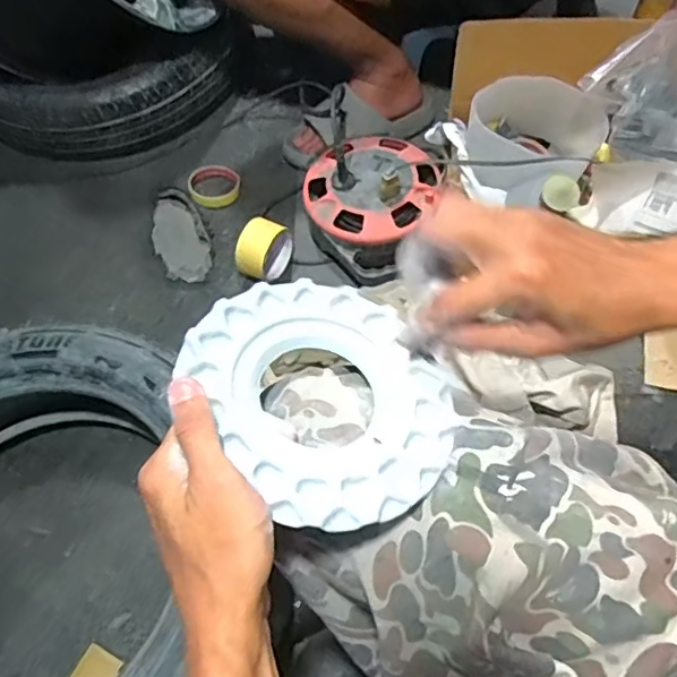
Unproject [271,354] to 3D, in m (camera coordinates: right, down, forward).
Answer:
(-0.041, 0.010, 0.388)

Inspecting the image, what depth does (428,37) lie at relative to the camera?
3.482 ft

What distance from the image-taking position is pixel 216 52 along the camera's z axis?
1102 mm

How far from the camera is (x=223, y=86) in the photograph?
1130 millimetres

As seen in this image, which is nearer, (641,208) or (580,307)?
(580,307)

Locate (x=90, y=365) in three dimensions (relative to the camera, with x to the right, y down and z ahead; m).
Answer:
(-0.282, 0.030, 0.718)

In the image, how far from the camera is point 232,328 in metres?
0.387

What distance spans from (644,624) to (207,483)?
26.9 cm

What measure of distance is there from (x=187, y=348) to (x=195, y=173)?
766mm

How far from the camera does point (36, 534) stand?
0.787 m

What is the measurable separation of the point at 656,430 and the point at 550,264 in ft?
1.840

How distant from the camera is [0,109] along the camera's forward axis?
41.83 inches

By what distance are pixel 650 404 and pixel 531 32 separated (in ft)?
1.685

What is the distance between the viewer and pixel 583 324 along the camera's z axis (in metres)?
0.355

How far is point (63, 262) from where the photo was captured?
1.050 m

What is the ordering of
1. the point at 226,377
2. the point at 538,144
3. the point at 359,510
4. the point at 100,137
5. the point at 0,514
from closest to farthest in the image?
the point at 359,510, the point at 226,377, the point at 0,514, the point at 538,144, the point at 100,137

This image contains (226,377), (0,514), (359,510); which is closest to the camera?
(359,510)

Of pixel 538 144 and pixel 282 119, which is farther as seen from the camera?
pixel 282 119

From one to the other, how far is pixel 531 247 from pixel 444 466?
134mm

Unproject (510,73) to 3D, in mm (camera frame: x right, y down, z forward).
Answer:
(236, -365, 870)

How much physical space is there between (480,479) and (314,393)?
111 millimetres

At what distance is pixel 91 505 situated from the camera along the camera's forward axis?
31.69 inches

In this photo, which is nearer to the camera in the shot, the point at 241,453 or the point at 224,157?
the point at 241,453
